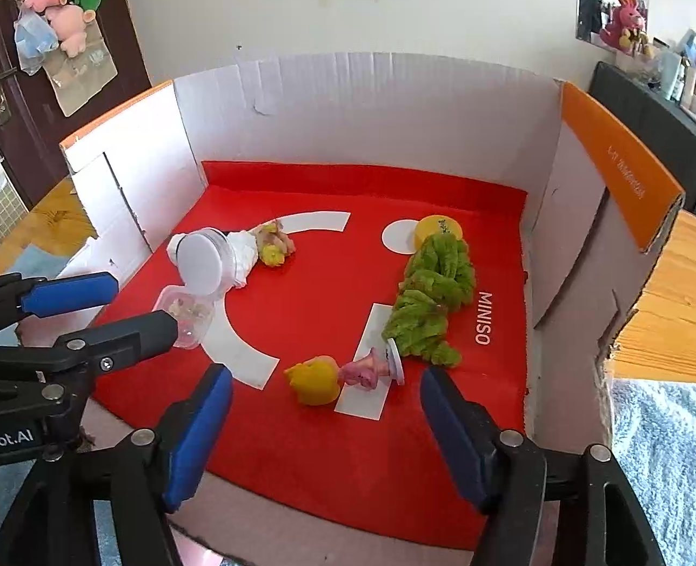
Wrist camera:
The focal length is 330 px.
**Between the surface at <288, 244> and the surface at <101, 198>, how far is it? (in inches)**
5 inches

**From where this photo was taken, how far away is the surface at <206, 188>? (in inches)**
11 inches

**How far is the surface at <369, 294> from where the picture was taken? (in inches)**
7 inches

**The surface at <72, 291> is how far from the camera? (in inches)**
5 inches

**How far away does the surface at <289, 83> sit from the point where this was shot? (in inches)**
8 inches

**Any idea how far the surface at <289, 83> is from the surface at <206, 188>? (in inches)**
5 inches

